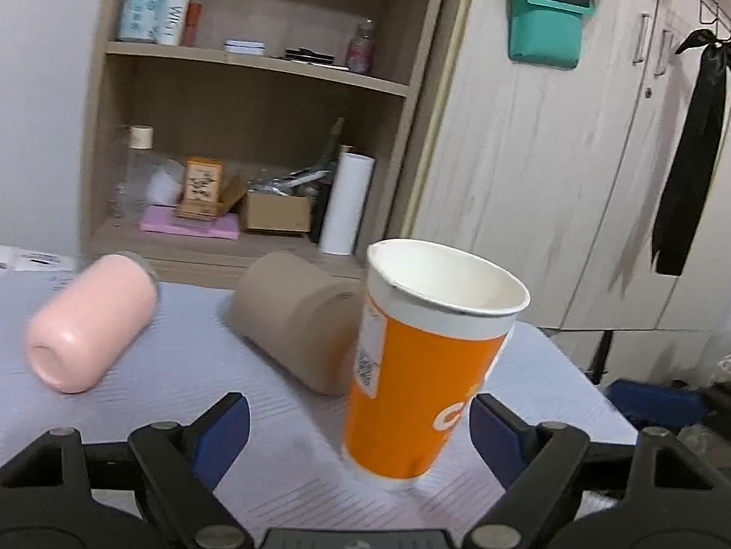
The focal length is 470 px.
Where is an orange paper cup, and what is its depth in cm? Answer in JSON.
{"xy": [415, 369], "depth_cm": 22.3}
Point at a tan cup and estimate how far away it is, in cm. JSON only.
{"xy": [296, 319], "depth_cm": 32.0}
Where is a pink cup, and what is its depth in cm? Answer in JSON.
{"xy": [88, 322], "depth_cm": 26.2}
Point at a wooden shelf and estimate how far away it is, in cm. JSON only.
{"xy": [261, 92], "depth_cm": 87.1}
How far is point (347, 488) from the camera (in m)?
0.262
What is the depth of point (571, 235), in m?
0.797
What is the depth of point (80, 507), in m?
0.060
